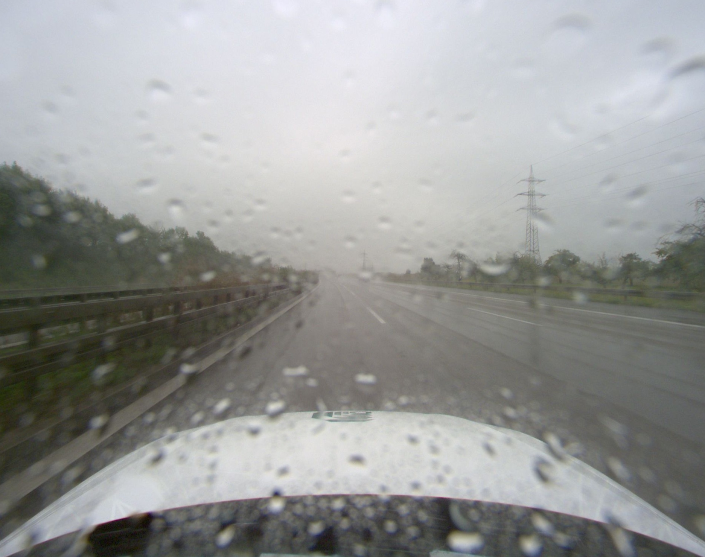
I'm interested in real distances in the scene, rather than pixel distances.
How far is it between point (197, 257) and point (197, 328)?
130 inches

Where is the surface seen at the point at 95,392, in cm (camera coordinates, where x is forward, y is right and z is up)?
(420, -305, -133)

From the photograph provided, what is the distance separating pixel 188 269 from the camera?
11.4 meters

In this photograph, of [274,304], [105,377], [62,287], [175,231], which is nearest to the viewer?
[105,377]

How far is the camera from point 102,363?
6.20 meters

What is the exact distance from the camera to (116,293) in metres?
9.19

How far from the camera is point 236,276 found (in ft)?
54.3

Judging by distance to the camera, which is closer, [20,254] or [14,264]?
[14,264]

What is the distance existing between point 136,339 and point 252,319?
6366 millimetres

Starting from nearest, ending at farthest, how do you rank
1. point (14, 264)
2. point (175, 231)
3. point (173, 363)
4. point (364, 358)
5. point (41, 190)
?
1. point (173, 363)
2. point (364, 358)
3. point (14, 264)
4. point (41, 190)
5. point (175, 231)

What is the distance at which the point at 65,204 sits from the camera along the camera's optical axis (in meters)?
38.0

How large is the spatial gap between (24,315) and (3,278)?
35.2 m

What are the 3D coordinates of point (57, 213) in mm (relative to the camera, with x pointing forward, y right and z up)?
(36863, -31200, 6715)

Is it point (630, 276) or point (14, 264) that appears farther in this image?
point (630, 276)

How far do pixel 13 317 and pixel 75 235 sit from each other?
143 ft

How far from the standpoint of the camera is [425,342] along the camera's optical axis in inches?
327

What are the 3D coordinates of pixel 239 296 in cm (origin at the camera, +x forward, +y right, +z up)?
(1356, -429, -68)

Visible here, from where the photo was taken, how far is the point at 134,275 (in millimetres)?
48708

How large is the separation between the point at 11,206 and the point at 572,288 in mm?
45213

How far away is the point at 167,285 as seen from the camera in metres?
11.7

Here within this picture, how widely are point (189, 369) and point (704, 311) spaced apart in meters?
17.7

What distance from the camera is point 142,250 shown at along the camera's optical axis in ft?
186

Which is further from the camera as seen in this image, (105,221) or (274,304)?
(105,221)
